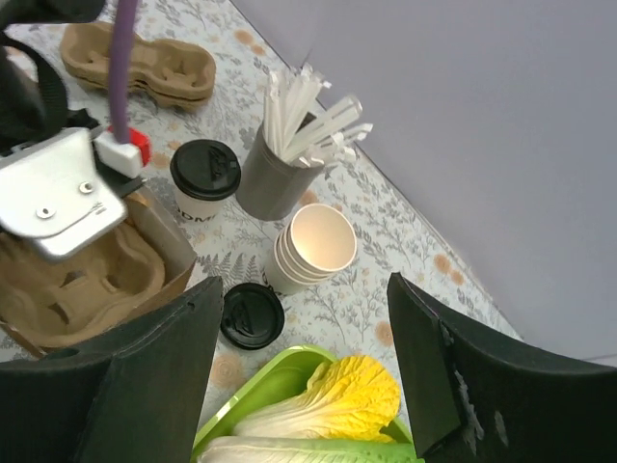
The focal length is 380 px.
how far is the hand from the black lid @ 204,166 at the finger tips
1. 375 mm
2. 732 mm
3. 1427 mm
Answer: 1. 375 mm
